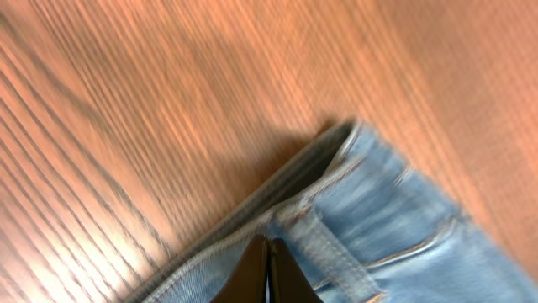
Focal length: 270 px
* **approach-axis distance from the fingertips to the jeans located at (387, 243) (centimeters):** 5
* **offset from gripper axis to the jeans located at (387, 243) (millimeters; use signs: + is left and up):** [-68, -43]
